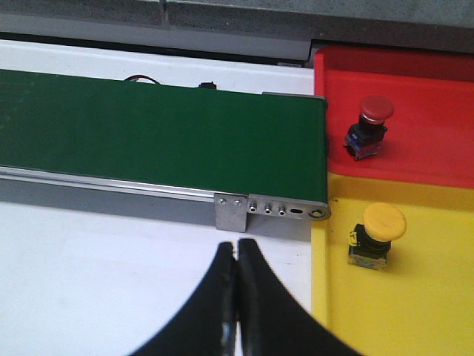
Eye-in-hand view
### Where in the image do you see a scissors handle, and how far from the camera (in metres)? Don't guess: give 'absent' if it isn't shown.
absent

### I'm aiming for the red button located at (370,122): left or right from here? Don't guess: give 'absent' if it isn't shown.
right

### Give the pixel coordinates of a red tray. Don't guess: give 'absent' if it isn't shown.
(437,159)

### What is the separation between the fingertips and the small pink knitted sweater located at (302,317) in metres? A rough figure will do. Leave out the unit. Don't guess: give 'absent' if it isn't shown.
absent

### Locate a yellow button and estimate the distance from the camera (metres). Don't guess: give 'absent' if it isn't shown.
(379,232), 0.32 meters

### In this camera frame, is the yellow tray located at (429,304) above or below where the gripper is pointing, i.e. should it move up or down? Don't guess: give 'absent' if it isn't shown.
down

